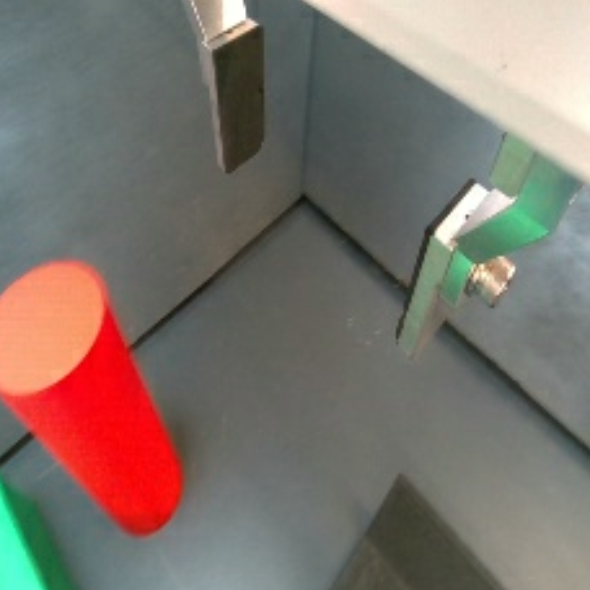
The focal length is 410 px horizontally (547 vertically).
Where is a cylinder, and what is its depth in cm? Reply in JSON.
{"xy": [50, 348], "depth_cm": 16.0}
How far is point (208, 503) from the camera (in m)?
0.281
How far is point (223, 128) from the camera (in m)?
0.146
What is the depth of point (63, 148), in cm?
30.2
